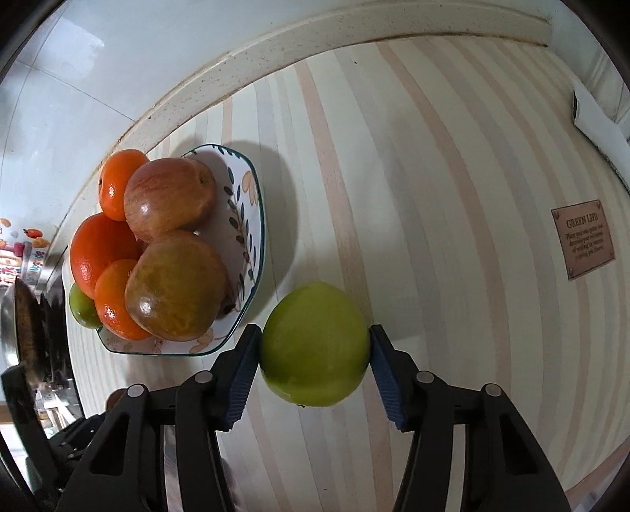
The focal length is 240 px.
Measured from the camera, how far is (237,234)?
160mm

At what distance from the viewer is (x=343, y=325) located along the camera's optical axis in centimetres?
9.9

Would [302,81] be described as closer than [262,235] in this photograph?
No

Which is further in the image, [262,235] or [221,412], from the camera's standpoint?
[262,235]

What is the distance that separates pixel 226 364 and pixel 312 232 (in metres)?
0.098

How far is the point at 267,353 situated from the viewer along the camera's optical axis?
3.96 inches

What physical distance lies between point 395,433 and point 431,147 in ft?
0.606

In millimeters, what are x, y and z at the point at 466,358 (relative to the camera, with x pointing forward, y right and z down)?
(114, 88, 52)

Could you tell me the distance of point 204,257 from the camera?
12.2 cm

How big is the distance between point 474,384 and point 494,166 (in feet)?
0.457

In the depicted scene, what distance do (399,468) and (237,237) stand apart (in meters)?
0.195

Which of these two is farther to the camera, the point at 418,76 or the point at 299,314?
the point at 418,76

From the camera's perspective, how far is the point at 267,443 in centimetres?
14.6

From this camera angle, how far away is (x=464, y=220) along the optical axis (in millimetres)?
123

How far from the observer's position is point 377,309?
13.5 cm

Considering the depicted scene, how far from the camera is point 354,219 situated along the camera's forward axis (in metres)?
0.145

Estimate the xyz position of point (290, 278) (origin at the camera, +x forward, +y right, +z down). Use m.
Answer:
(0.154, -0.014, 0.007)

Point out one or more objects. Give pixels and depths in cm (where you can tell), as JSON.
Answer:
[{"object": "brown label", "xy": [585, 238]}, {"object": "plate", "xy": [240, 221], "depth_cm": 15.9}]
